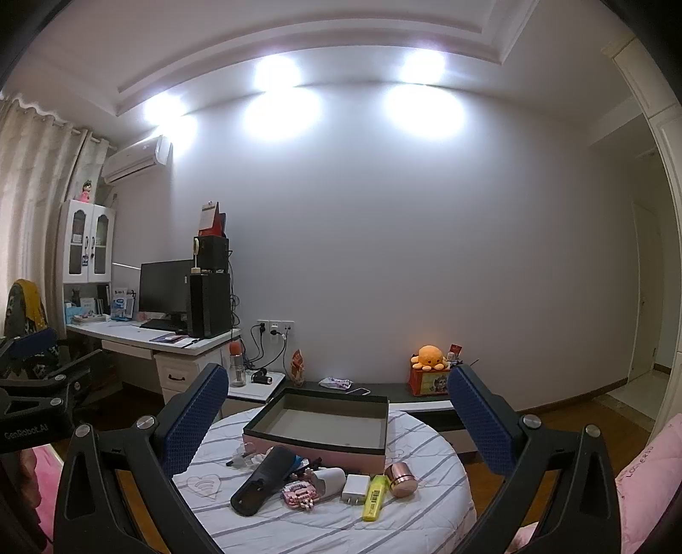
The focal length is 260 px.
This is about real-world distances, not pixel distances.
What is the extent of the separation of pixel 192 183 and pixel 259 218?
67.9cm

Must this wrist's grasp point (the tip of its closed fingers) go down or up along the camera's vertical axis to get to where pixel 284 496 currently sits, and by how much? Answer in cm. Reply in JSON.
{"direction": "down", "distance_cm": 28.4}

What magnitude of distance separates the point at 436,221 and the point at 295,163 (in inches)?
38.55

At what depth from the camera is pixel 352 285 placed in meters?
1.566

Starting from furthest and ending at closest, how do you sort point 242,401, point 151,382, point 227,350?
1. point 151,382
2. point 227,350
3. point 242,401

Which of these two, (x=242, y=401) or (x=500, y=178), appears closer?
(x=242, y=401)

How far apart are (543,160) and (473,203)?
90.0 centimetres

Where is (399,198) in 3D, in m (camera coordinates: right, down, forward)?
(0.392, -0.575, 1.525)

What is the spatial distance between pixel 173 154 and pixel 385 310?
6.817 ft

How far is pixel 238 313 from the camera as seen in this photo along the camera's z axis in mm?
1633

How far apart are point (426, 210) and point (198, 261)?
1.392m

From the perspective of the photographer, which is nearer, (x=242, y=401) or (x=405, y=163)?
(x=242, y=401)

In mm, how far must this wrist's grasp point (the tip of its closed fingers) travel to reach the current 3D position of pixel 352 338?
1473

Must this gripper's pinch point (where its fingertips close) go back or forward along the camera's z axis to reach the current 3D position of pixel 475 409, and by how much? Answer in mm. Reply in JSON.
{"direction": "back", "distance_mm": 48}

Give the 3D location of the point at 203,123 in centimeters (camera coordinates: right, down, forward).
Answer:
(-108.6, -137.9, 162.4)

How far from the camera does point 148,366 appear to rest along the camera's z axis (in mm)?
1769

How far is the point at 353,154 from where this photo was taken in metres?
1.536

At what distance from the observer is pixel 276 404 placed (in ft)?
1.971

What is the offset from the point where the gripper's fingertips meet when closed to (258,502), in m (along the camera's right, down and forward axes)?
(-0.118, 0.282, 0.160)

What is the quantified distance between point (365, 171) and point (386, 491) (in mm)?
1622

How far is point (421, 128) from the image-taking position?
1490 millimetres

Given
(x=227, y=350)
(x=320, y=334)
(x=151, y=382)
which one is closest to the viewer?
(x=227, y=350)

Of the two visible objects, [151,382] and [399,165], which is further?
[151,382]

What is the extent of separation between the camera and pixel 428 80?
1408 millimetres

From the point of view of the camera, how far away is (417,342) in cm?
154.8

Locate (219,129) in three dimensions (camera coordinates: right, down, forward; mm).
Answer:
(-907, -1258, 1610)

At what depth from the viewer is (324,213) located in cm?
156.4
